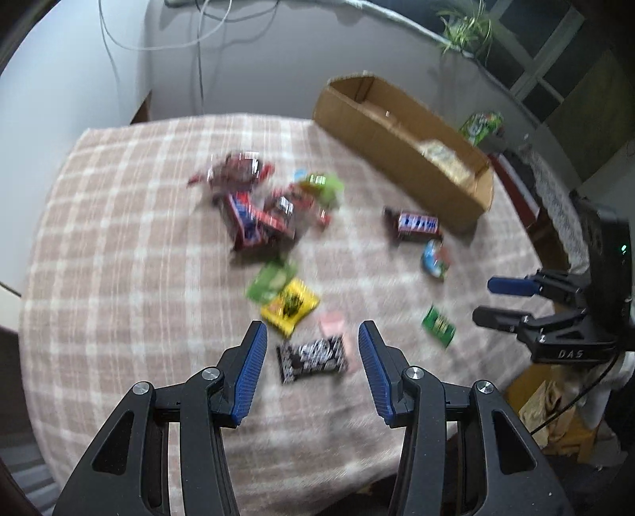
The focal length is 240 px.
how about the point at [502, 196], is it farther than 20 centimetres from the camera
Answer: Yes
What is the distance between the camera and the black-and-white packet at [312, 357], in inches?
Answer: The black-and-white packet at [312, 357] sits about 6.7 inches away.
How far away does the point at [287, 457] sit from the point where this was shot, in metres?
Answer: Roughly 0.136 metres from the viewpoint.
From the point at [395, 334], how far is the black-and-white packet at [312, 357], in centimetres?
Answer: Around 8.2 centimetres.
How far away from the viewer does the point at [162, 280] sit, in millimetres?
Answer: The camera is 166 millimetres from the point at [162, 280].
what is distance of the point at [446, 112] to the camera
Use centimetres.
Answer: It's roughly 68.7 centimetres from the lens.
